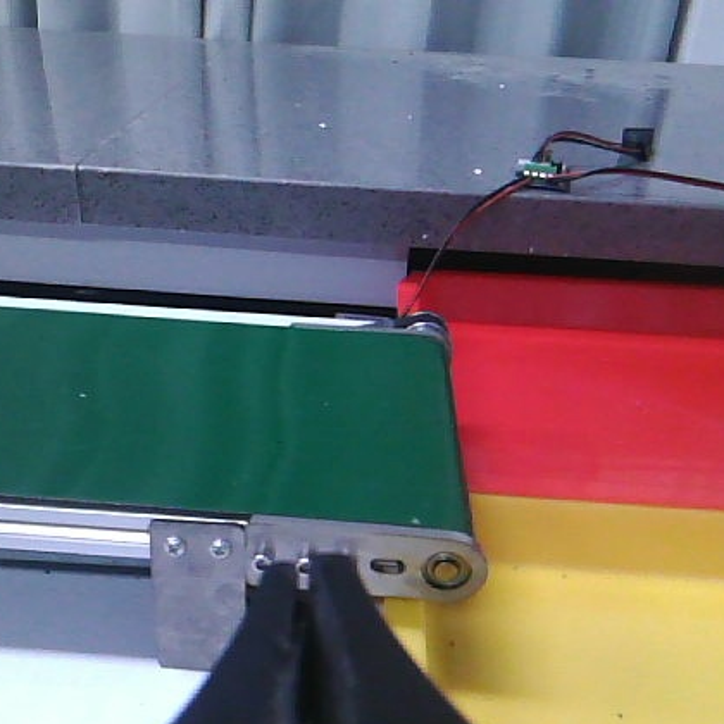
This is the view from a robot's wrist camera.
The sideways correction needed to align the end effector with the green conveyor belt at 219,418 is 3.7 cm to the left.
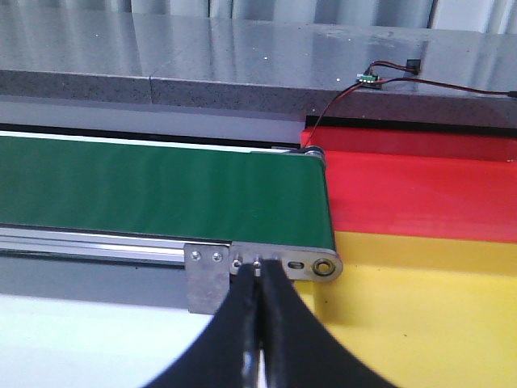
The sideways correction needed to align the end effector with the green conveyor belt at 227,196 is 2.9 cm to the left.
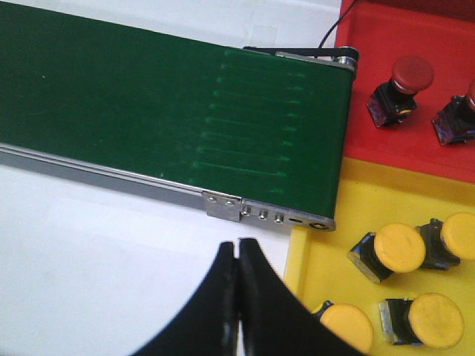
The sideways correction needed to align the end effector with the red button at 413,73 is 15.8 cm to the right.
